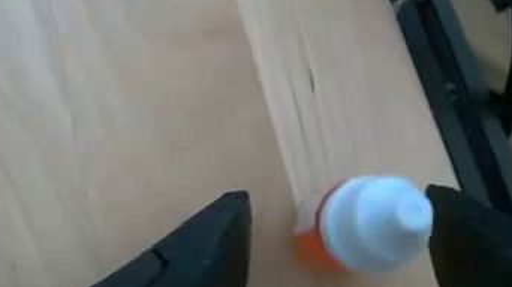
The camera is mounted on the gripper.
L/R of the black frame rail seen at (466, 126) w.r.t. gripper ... Right.
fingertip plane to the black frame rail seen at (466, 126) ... 2.9 cm.
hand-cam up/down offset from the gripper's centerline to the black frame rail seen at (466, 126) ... Up 0.7 cm.
